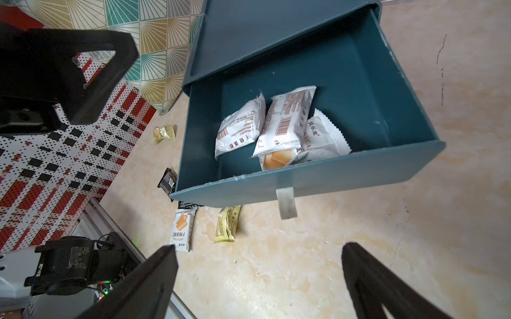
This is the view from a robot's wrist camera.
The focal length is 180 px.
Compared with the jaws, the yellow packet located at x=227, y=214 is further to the left in the image.
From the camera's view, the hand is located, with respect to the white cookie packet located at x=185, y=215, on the right.
